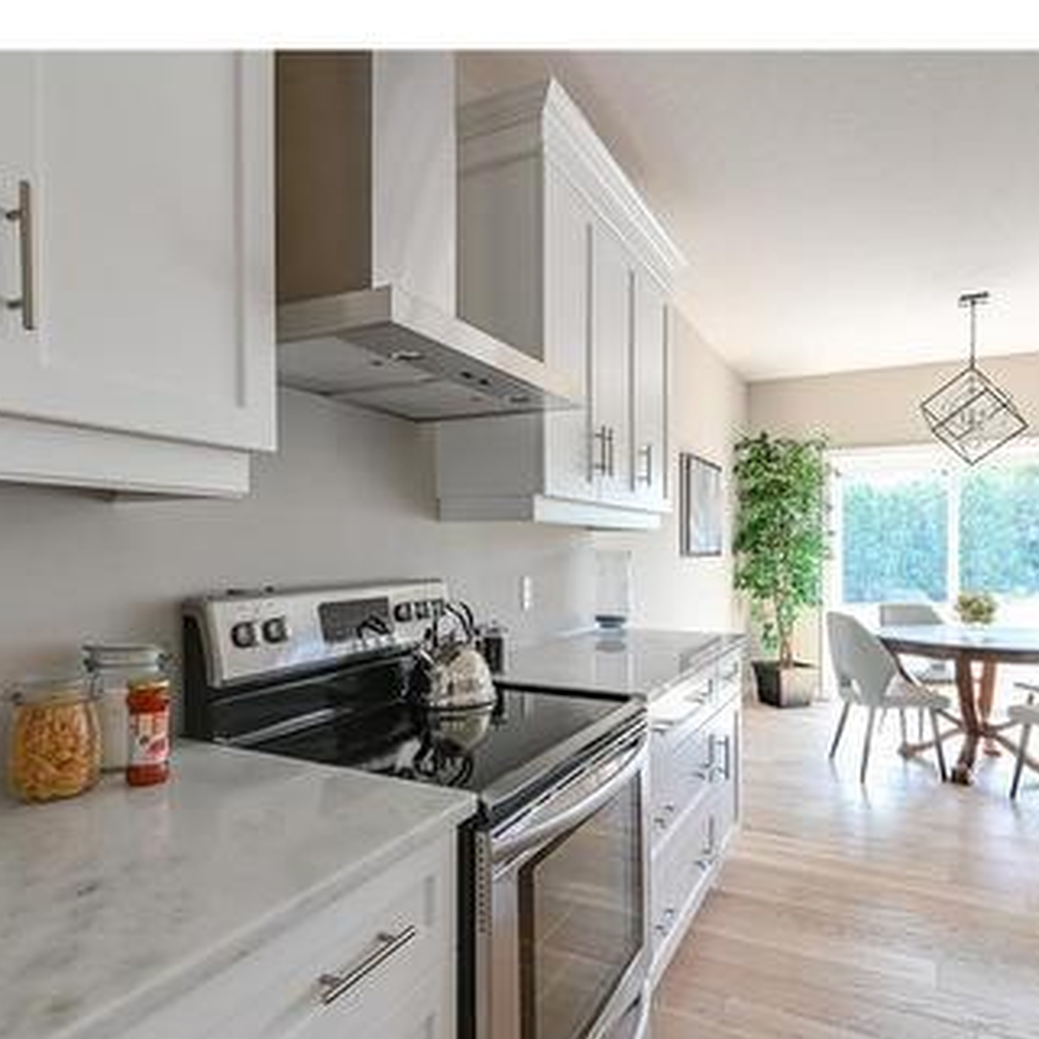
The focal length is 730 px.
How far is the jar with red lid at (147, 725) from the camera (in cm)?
106.1
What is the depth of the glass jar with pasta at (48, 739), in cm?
98.8
